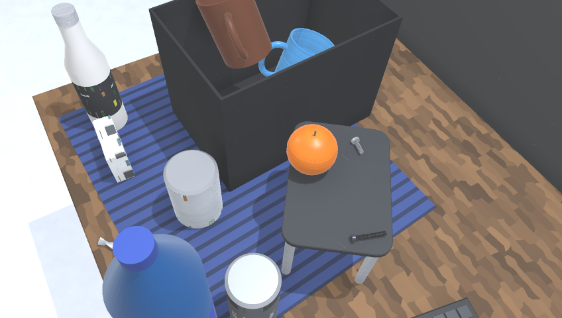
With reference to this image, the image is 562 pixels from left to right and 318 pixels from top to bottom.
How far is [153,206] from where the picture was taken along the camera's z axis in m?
0.685

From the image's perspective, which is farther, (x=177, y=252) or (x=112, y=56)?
(x=112, y=56)

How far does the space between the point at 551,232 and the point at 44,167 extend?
1.506 m

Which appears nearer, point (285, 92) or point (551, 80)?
point (285, 92)

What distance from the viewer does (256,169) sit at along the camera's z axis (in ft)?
2.309

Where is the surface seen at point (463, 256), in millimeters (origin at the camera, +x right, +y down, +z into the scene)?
(277, 147, 666)

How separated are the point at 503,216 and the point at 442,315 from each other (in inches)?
8.39

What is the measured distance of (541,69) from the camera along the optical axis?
2.225 feet

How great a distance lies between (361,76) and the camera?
0.684 metres

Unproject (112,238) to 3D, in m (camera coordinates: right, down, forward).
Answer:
(-0.252, 0.118, 0.654)

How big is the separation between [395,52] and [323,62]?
0.379 metres

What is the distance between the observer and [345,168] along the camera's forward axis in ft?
1.893

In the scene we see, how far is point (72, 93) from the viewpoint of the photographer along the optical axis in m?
0.808

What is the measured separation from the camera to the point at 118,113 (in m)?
0.742

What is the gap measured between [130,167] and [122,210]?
6.7 cm

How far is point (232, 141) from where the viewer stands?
1.977ft

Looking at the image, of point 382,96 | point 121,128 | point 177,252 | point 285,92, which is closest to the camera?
point 177,252
